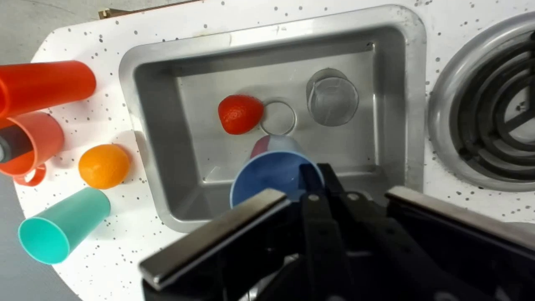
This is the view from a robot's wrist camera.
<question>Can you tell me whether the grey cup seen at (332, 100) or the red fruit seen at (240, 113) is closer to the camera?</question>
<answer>the grey cup</answer>
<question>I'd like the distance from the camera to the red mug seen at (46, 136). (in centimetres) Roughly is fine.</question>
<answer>around 28 cm</answer>
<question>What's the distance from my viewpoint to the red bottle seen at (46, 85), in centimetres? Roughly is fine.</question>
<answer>around 23 cm</answer>
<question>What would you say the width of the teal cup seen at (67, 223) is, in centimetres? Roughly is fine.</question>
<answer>around 4 cm</answer>
